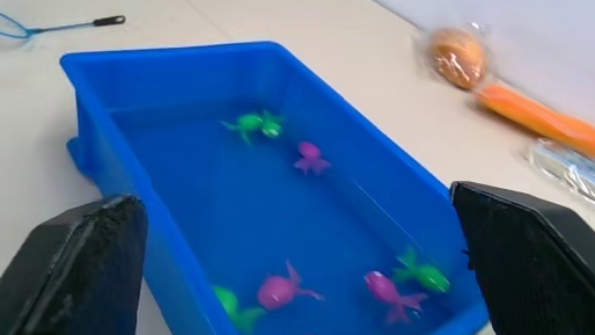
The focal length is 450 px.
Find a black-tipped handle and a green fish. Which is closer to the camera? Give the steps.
Black-tipped handle: pixel (116, 20), depth ~ 53.4 cm
Green fish: pixel (427, 275), depth ~ 30.1 cm
Compare the depths: 30.1 < 53.4
Closer to the camera: green fish
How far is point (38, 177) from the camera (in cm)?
31.8
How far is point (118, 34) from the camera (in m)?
0.510
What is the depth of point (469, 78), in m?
0.622
